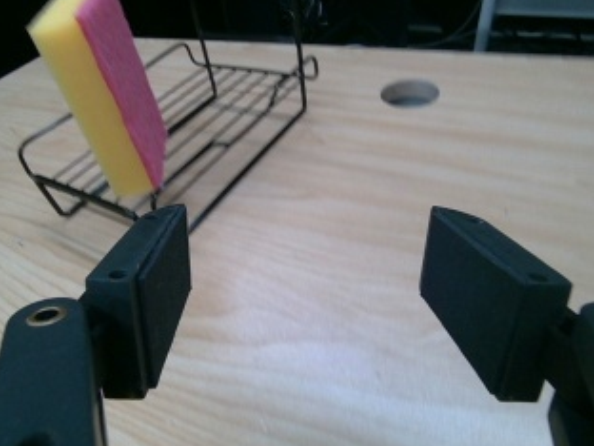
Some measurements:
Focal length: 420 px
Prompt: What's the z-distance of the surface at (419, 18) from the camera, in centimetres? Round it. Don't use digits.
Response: One hundred ninety-three centimetres

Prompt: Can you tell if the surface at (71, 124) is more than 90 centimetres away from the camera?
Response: No

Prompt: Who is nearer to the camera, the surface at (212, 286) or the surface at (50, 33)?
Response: The surface at (50, 33)

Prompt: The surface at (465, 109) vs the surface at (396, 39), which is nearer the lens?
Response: The surface at (465, 109)

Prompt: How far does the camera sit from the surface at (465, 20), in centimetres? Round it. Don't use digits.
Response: One hundred eighty centimetres

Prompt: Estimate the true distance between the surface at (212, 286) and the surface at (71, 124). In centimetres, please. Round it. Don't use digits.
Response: Twenty-nine centimetres

